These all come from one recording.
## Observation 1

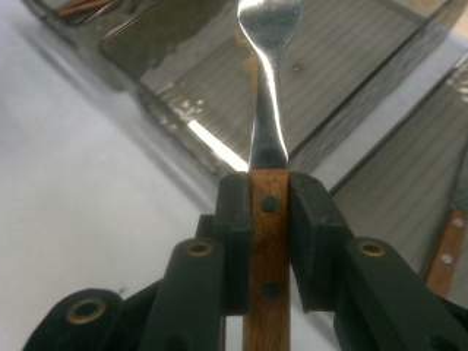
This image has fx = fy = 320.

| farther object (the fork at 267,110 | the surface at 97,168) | The surface at 97,168. |
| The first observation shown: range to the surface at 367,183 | 237 mm. |
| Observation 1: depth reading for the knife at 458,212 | 214 mm. |
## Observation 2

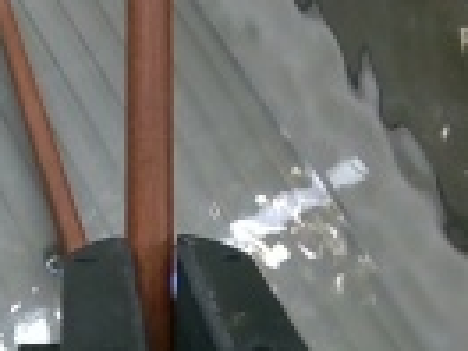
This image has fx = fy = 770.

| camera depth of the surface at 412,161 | 182 mm. |
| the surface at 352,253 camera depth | 209 mm. |
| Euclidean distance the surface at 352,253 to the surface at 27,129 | 92 mm. |
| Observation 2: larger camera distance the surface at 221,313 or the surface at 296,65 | The surface at 296,65. |
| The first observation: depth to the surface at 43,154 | 278 mm. |
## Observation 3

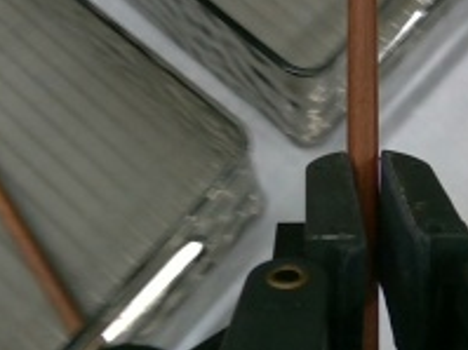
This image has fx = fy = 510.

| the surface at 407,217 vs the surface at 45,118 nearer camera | The surface at 407,217. |
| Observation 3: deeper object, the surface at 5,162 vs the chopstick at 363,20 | The surface at 5,162. |
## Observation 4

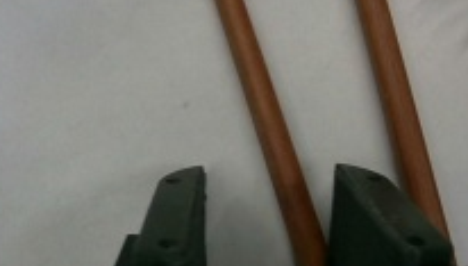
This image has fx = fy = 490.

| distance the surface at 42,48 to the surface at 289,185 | 64 mm. |
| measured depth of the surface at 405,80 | 114 mm. |
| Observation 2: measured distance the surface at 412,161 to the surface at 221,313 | 107 mm. |
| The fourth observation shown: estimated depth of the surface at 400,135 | 113 mm. |
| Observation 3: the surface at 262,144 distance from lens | 243 mm. |
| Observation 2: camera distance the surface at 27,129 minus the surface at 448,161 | 27 mm. |
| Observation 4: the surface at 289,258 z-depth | 109 mm. |
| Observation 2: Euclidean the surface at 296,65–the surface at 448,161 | 50 mm. |
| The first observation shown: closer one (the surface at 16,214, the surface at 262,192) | The surface at 262,192. |
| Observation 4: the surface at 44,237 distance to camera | 108 mm. |
